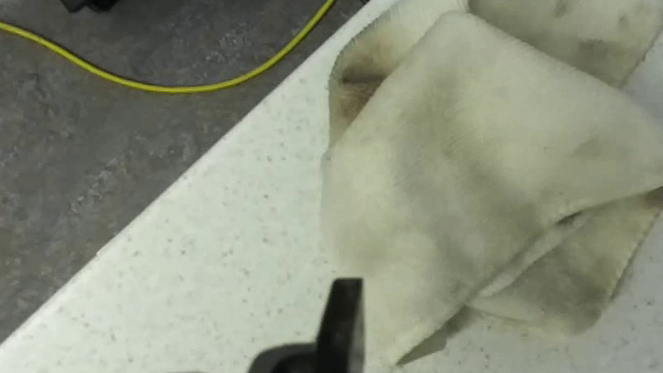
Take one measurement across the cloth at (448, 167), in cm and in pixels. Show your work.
True span ≈ 13.5 cm
Edges: (322, 215), (630, 98)
Span in pixels = √((630 - 322)² + (215 - 98)²) = 329 px
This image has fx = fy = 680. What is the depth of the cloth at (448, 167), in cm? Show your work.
Depth = focal length · true span / span in pixels = 680 · 13.5 / 329 = 27.9 cm
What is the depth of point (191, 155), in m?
1.155
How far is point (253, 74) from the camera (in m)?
1.129
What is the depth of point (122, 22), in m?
1.109
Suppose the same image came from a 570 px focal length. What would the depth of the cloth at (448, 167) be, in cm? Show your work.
Depth = focal length · true span / span in pixels = 570 · 13.5 / 329 = 23.4 cm
